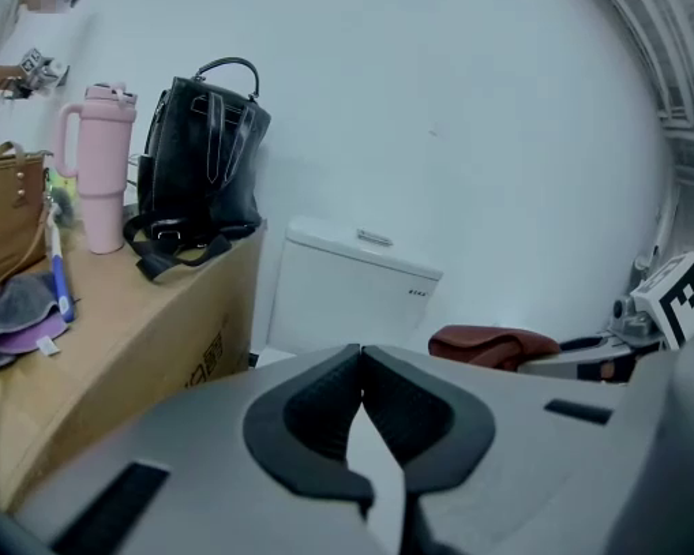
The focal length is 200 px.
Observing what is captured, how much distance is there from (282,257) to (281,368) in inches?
13.72

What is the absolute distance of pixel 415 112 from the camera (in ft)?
1.47

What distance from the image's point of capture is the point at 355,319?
0.48 meters

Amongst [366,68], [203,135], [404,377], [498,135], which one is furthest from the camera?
[498,135]

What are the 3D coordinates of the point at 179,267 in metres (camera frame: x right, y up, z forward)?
(-0.256, 0.007, 0.270)

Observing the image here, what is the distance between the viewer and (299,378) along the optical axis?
3.07 inches

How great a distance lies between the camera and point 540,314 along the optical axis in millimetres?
818

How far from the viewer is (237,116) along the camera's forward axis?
309mm

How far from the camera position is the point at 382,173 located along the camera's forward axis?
1.731 ft

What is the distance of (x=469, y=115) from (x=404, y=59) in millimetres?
260

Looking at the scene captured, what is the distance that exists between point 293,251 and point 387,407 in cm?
35.2

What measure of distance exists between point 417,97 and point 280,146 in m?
0.42

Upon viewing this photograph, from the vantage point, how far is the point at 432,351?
24.2 centimetres

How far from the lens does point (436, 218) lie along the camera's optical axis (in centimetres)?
59.0

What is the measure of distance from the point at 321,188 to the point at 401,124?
0.29m

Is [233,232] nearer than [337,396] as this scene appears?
No

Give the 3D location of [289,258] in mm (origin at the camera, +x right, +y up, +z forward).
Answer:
(-115, 37, 407)

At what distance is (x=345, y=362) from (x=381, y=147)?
572mm

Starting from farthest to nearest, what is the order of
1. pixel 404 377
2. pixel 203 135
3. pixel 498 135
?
pixel 498 135 > pixel 203 135 > pixel 404 377

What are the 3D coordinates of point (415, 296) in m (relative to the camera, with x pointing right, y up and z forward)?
(0.155, -0.046, 0.458)

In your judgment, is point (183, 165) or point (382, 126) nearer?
point (183, 165)

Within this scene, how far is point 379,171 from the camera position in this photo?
0.52 metres
